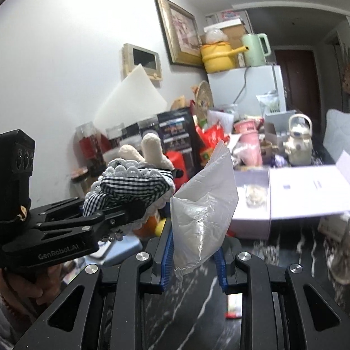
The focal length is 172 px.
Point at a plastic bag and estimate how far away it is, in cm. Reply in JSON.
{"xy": [205, 211], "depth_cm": 8.2}
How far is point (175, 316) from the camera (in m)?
0.219
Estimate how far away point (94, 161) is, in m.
0.432
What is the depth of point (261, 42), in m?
0.812
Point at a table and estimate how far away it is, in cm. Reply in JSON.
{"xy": [197, 308], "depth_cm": 23.0}
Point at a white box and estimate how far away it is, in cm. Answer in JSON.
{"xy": [253, 218], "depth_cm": 32.7}
